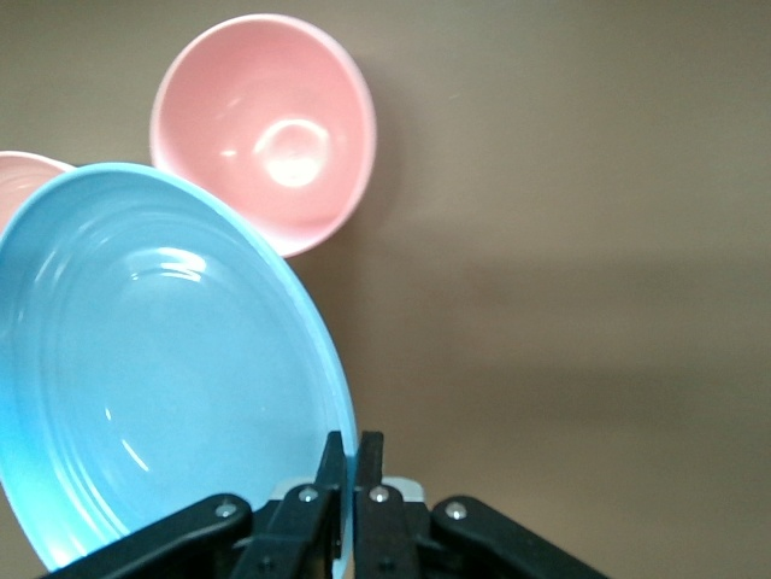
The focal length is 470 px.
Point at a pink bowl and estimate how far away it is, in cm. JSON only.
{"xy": [265, 127], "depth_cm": 30.8}
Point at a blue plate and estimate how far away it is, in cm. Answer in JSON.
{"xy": [157, 375], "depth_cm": 18.6}
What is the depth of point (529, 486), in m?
0.324
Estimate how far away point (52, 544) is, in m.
0.195
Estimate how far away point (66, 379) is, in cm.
19.7
